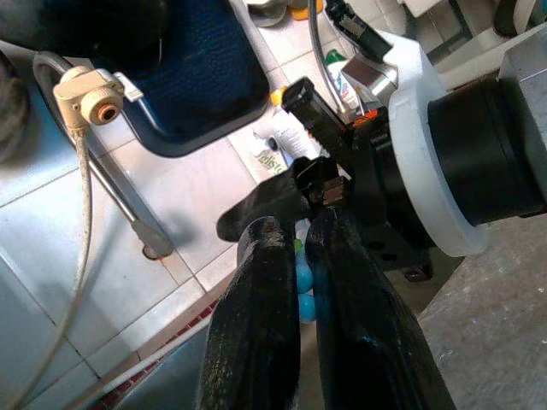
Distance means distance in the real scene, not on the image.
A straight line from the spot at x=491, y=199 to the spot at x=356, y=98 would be 66.0 centimetres long.
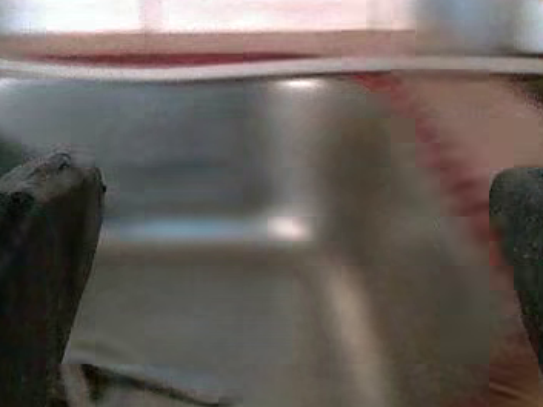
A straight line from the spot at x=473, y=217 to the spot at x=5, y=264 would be 22.2 centimetres long.
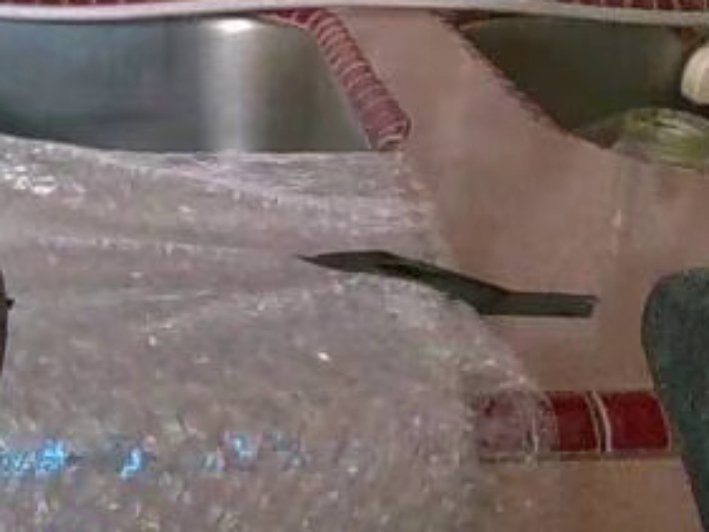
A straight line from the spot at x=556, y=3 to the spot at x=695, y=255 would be 37.0 centimetres long.
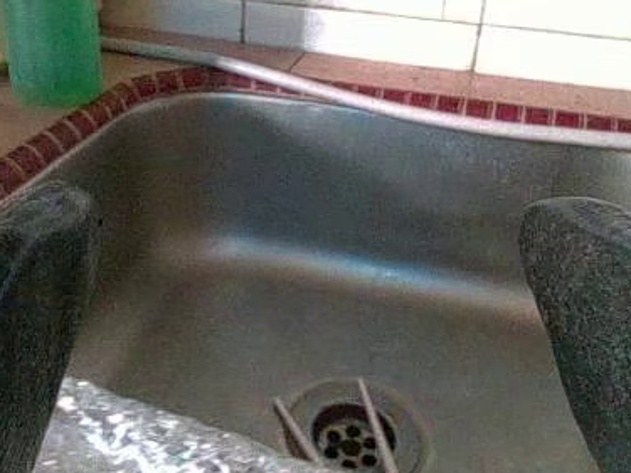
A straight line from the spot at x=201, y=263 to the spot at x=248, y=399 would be 12.7 centimetres long.
